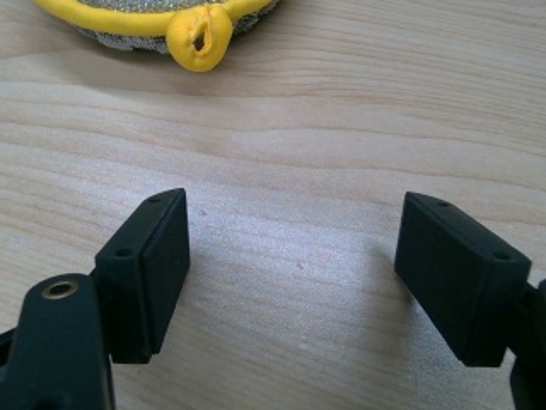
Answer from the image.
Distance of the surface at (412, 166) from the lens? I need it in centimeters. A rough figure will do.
Roughly 13 centimeters.

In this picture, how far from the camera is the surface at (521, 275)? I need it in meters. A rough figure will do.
Roughly 0.07 meters.

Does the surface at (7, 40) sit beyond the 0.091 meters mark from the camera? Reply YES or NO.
YES.

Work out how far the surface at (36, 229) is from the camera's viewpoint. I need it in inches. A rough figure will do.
Roughly 4 inches.

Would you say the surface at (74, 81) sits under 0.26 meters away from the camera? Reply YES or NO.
YES.

